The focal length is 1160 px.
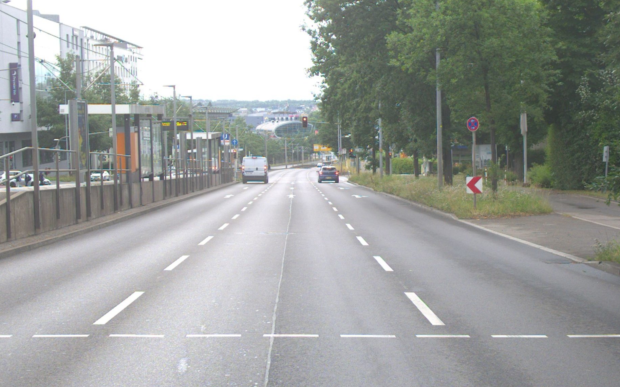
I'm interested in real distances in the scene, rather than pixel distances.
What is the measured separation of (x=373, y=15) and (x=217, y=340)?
34706mm

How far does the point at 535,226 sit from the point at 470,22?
8301 millimetres

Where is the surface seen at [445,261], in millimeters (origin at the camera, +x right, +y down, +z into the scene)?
(2263, 1126, 19497)

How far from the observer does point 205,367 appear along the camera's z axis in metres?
9.04

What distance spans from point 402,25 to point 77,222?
1982 cm

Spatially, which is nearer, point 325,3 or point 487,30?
point 487,30

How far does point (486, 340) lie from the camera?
10654 mm

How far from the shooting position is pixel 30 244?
859 inches

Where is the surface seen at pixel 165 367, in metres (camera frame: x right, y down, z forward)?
(-1.13, 1.35, 9.06)

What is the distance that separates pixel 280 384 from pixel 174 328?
10.1 ft

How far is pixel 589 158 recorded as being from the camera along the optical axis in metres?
50.0

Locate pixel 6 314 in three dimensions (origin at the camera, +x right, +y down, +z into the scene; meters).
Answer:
(-3.22, 1.27, 12.31)

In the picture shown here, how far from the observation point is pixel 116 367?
29.6 ft

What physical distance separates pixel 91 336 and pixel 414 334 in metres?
3.01

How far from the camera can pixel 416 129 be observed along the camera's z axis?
5800cm

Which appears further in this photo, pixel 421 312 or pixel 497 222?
pixel 497 222

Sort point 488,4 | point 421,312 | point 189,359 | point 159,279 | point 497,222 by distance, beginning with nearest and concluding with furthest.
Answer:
point 189,359
point 421,312
point 159,279
point 497,222
point 488,4

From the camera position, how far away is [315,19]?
4788 centimetres

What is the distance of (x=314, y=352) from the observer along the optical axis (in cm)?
984

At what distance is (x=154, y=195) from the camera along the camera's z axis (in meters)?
42.2

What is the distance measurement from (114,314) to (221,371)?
12.2 ft

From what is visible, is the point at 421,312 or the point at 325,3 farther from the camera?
the point at 325,3

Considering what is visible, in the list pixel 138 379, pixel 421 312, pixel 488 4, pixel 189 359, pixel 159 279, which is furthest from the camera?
pixel 488 4
